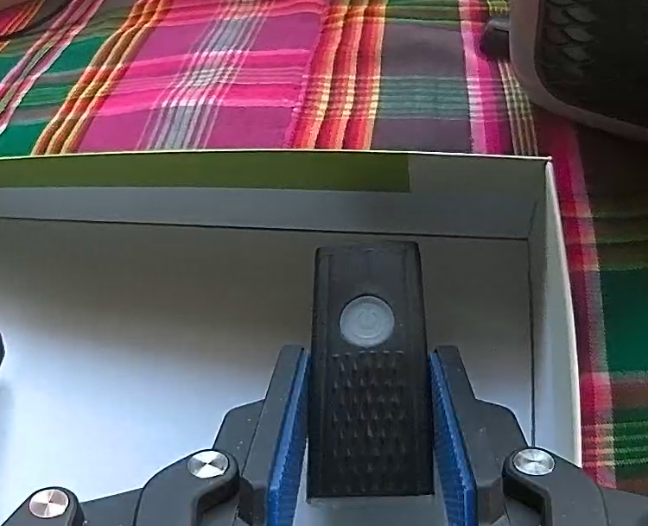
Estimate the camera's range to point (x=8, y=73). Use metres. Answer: Point (x=8, y=73) sits about 0.278 metres away.
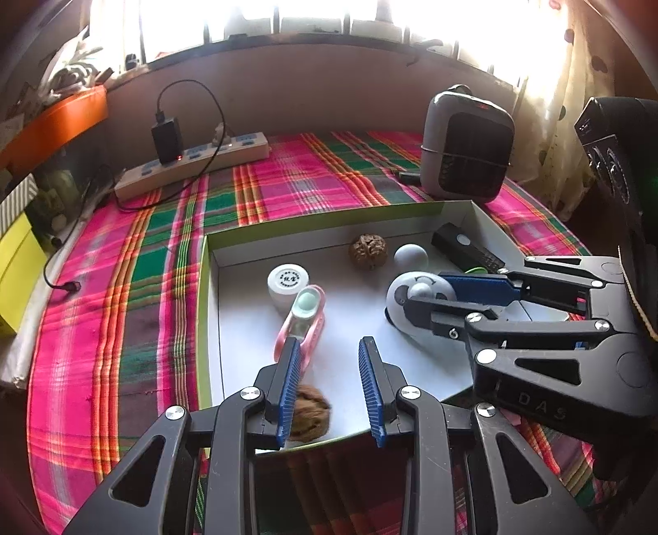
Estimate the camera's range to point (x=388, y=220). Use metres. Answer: Point (x=388, y=220) sits about 0.202 metres away.
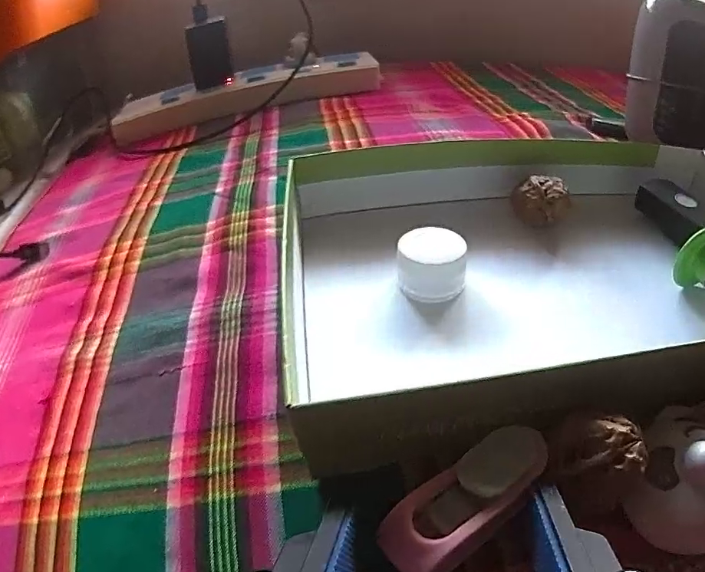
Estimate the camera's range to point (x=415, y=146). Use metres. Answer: Point (x=415, y=146) sits about 0.221 metres away.
